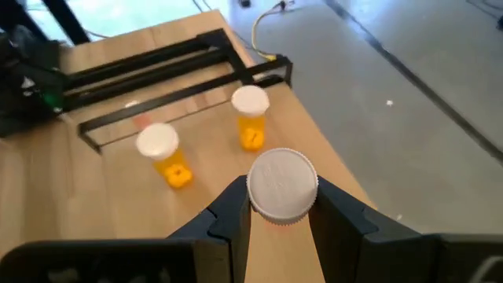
the white cap at [281, 178] how wide
Answer in mm.
Answer: 25 mm.
What's the depth of the white cap at [281, 178] in this frame in mm?
Answer: 90 mm.
